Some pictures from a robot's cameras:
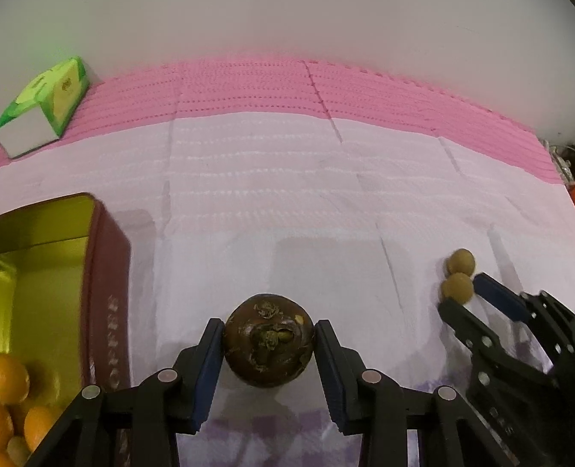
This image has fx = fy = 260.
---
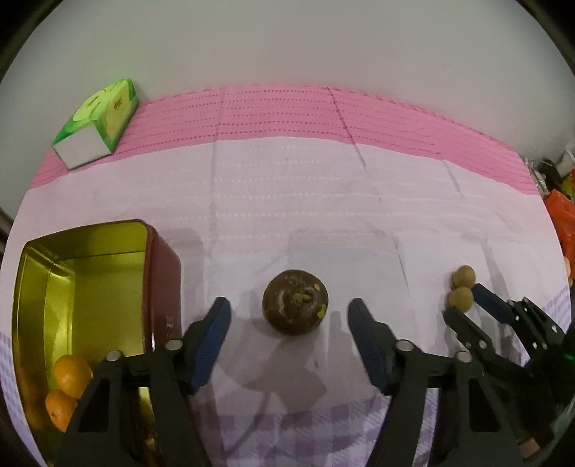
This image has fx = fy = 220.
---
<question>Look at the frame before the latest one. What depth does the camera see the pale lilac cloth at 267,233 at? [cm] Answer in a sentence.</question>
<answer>The pale lilac cloth at 267,233 lies at roughly 17.2 centimeters from the camera.</answer>
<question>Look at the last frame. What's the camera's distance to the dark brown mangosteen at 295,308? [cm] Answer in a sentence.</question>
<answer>The distance between the camera and the dark brown mangosteen at 295,308 comes out to 12.4 centimeters.</answer>
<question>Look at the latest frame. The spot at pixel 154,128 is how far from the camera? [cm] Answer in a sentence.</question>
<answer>In camera coordinates, the spot at pixel 154,128 has a depth of 22.0 centimeters.</answer>
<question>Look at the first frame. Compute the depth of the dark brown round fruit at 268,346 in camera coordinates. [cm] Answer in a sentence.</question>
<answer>Relative to the camera, the dark brown round fruit at 268,346 sits at a depth of 9.5 centimeters.</answer>
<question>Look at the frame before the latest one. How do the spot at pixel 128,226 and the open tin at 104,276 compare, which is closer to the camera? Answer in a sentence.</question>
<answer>Measured from the camera, the closer of the spot at pixel 128,226 and the open tin at 104,276 is the open tin at 104,276.</answer>
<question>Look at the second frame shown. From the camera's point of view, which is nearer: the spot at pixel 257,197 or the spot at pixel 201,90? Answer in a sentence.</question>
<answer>Of the two, the spot at pixel 257,197 and the spot at pixel 201,90, the one nearest the camera is the spot at pixel 257,197.</answer>
